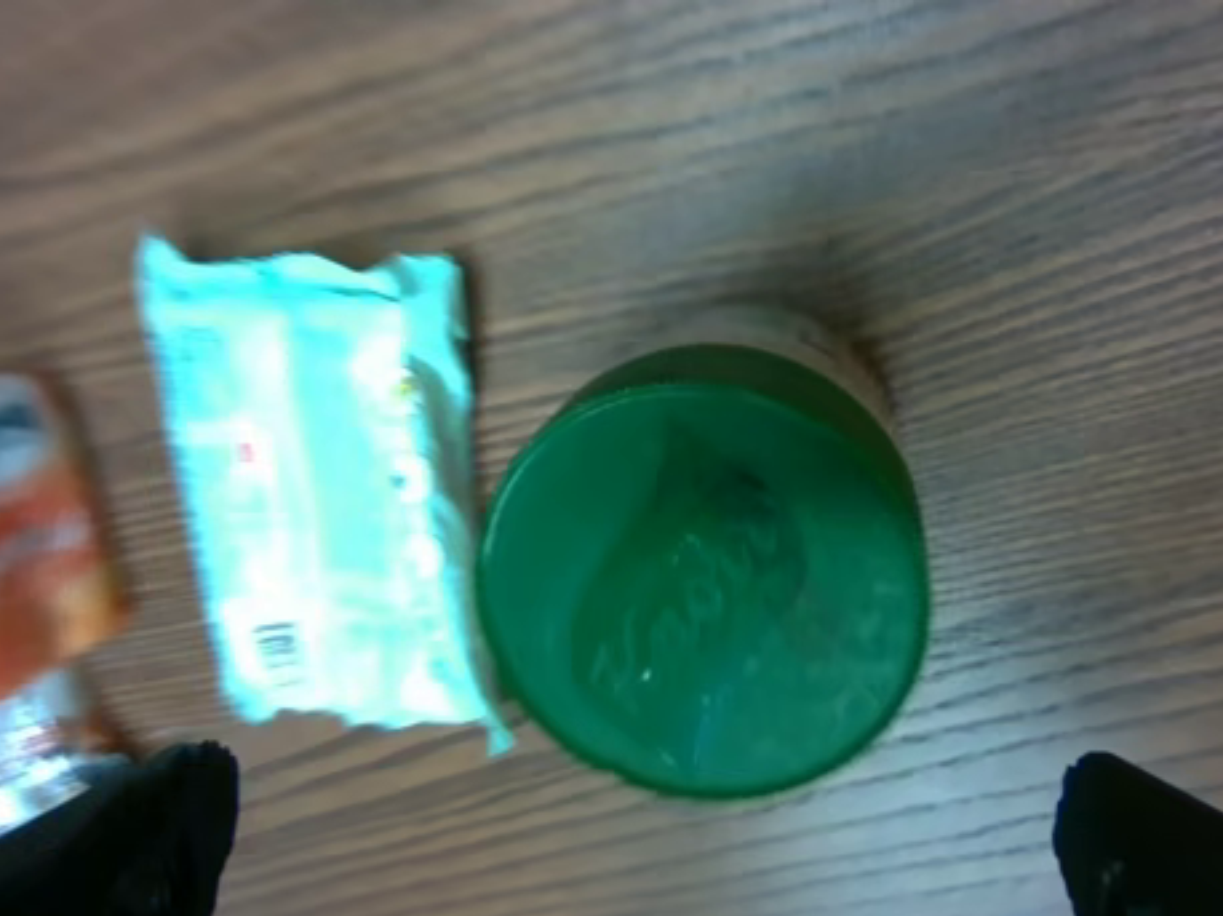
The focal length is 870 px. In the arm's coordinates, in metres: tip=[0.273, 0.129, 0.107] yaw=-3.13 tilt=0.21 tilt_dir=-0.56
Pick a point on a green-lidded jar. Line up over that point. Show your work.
Green-lidded jar: pixel (706, 572)
Going straight down, the gripper lands at: (686, 660)
Gap right in the picture ~ 0.002 m
Gap up in the picture ~ 0.014 m
Picture right, in the arm's axes = (cos(yaw), sin(yaw)) = (cos(-3.13), sin(-3.13)) = (-1.000, -0.012)
Picture up, in the arm's axes = (-sin(yaw), cos(yaw)) = (0.012, -1.000)
Move = gap right * picture right + gap up * picture up = 0.002 * (-1.000, -0.012) + 0.014 * (0.012, -1.000) = (-0.002, -0.014) m
Target = tip + move = (0.273, 0.129) + (-0.002, -0.014) = (0.271, 0.115) m
Length of the move = sqrt((-0.002)**2 + (-0.014)**2) = 0.014 m
Lined up before moving (within 0.02 m)? 0.014 < 0.02, so yes
